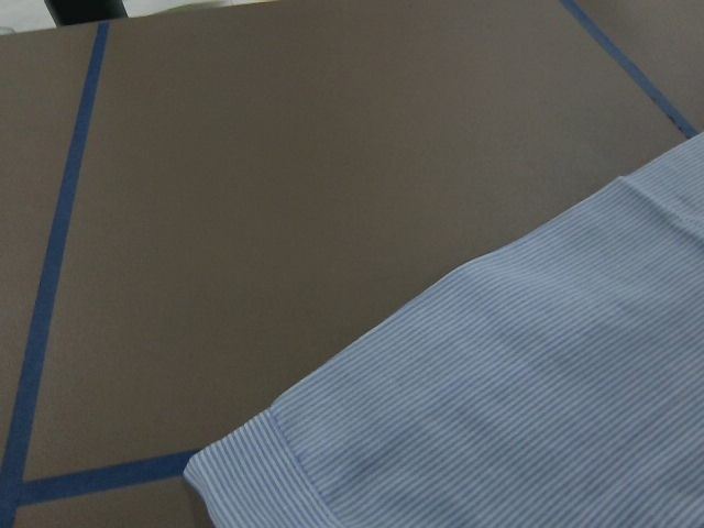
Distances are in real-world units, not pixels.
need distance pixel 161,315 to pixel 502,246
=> 18.5 cm
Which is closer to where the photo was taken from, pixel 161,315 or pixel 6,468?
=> pixel 6,468
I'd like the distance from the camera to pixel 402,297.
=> 26.6 cm
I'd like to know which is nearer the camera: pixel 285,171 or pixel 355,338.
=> pixel 355,338
